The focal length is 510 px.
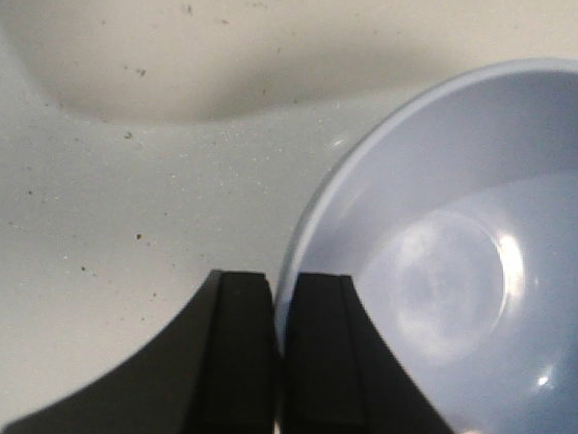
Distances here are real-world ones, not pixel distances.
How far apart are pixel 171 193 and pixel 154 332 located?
2.07 inches

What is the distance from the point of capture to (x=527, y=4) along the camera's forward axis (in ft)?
0.595

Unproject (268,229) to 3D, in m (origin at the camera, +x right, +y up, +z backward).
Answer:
(-0.008, -0.005, -0.189)

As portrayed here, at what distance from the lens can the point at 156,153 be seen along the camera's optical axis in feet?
0.609

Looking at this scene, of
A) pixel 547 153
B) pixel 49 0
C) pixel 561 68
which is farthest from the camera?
pixel 49 0

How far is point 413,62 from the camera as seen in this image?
183 mm

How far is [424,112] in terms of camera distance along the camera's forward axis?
0.134 m

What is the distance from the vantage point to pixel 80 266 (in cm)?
19.0

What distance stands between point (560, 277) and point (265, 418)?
13.5 cm

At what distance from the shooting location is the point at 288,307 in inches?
4.36

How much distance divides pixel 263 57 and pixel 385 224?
0.244ft

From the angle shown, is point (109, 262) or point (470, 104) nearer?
point (470, 104)

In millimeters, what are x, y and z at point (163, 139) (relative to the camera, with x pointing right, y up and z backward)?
(-46, 28, -185)

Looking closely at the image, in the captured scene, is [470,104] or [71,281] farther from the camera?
[71,281]

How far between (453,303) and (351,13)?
0.353 ft

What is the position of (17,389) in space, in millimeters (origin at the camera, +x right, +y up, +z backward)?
(-102, -65, -195)

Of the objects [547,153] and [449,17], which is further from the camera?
[449,17]

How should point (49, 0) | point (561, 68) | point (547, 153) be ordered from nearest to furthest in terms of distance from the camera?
point (561, 68)
point (547, 153)
point (49, 0)

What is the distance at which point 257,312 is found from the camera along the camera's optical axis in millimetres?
99

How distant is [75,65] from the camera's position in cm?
18.2

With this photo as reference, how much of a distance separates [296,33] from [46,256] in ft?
0.403

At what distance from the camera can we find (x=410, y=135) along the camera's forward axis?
14.0 cm
